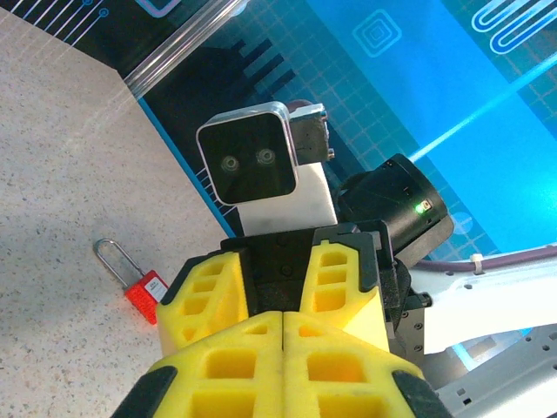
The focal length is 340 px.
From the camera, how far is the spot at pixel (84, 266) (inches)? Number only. 12.7
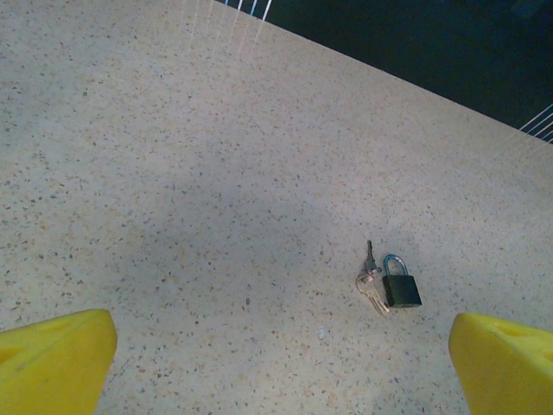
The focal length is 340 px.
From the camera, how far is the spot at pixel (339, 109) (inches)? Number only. 17.0
